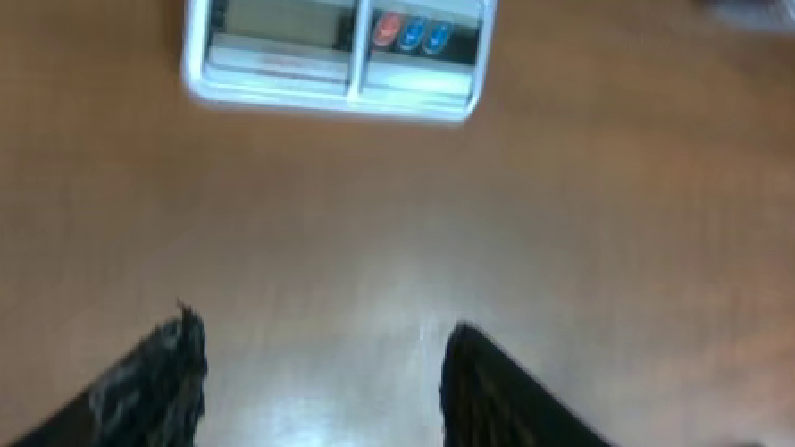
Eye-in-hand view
> The scale @ 342,2: how far in front of the fingers, along the direction the hand points?
[A] 11 cm
[B] 19 cm
[B] 19 cm
